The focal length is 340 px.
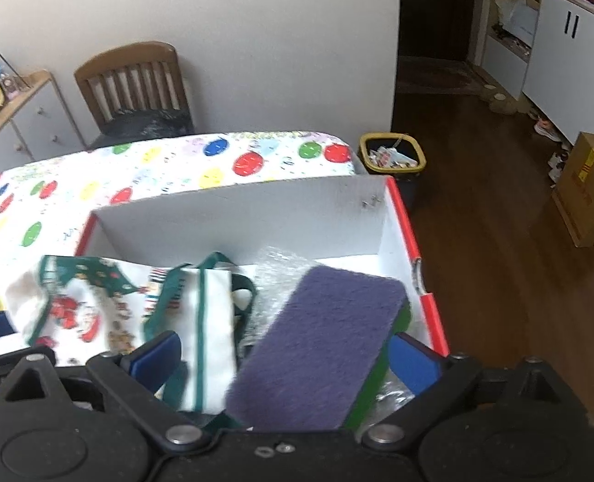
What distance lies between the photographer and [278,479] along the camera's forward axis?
44 millimetres

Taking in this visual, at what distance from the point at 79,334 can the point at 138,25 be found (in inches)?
45.43

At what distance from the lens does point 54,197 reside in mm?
481

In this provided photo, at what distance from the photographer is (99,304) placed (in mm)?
197

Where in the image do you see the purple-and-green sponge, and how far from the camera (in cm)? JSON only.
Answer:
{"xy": [316, 352], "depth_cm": 17.8}

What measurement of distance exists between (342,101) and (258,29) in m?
0.416

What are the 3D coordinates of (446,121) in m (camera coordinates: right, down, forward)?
(0.909, -0.732, 1.862)

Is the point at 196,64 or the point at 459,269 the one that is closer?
the point at 196,64

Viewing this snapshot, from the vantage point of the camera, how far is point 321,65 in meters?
1.097

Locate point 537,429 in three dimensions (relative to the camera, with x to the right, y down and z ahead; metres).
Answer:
(0.048, 0.037, 0.048)

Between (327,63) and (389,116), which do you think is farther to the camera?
(389,116)

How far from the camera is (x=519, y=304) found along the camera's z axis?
3.528 feet

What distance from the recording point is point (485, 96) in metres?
2.030

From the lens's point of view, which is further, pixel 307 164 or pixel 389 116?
pixel 389 116

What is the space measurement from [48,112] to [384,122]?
52.28 inches

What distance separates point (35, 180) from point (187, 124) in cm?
66.5

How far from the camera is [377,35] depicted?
3.277ft

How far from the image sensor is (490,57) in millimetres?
2147
